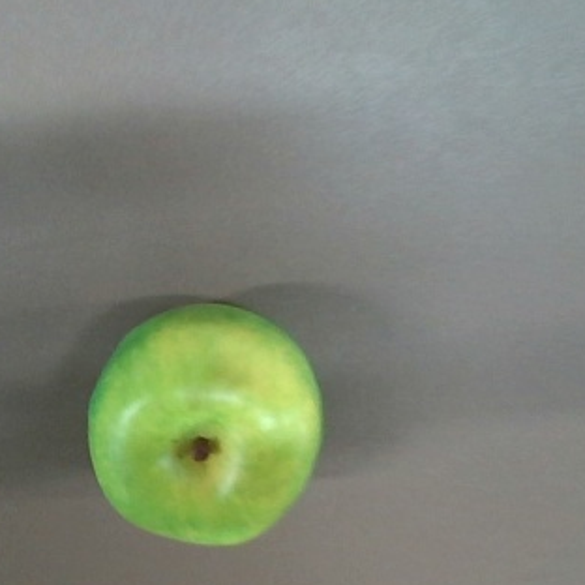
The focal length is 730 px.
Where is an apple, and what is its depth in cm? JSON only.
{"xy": [205, 422], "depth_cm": 22.4}
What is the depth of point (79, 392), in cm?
29.1
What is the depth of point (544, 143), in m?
0.249
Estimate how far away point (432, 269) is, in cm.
26.6
